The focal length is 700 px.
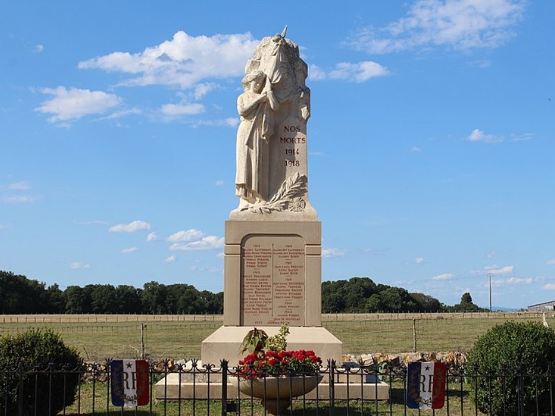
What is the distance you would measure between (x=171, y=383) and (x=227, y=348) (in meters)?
1.20

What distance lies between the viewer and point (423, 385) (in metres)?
8.53

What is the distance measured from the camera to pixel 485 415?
12.1 metres

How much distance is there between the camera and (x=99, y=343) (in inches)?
1247

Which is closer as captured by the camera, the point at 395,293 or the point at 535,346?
the point at 535,346

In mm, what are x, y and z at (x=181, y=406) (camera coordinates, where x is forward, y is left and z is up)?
(12304, 1694, -3514)

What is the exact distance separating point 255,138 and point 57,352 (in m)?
5.87

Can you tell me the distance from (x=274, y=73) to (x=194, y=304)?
211 ft

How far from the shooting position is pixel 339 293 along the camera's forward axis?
73.7m

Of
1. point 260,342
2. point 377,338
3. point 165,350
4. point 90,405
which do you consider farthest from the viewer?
point 377,338

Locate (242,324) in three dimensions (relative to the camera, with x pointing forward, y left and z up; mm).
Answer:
(13869, 690, -2317)

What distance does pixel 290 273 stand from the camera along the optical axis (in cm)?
1395

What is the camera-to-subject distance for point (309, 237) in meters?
14.0

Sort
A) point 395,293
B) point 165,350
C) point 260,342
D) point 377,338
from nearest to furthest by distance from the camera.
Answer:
point 260,342
point 165,350
point 377,338
point 395,293

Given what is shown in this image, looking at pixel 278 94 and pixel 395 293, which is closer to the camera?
pixel 278 94

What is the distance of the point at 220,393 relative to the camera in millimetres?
12358

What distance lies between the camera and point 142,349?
19947mm

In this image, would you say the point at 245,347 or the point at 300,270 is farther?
the point at 300,270

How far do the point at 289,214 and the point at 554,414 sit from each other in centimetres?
602

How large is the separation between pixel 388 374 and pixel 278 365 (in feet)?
5.58

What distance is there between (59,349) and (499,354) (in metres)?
7.12

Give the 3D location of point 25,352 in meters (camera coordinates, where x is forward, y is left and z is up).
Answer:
(11.02, 3.99, -2.29)

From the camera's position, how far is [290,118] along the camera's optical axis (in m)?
14.7
